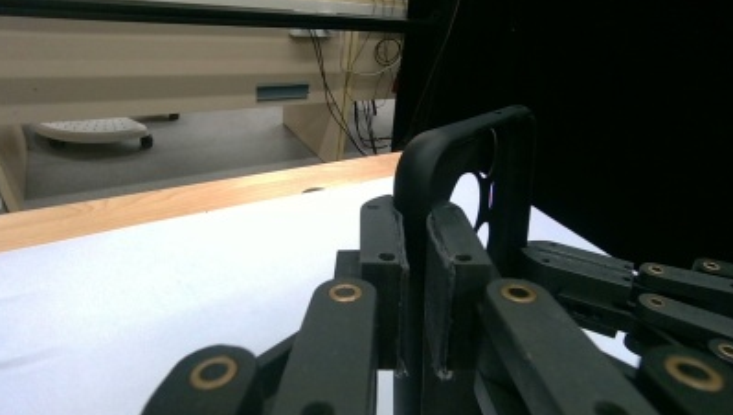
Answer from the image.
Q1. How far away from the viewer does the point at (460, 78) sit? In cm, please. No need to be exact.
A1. 146

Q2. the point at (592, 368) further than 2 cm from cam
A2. Yep

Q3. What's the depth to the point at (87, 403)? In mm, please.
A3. 254

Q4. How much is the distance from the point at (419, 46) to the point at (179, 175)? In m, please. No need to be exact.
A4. 1.07

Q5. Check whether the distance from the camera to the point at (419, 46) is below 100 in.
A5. Yep

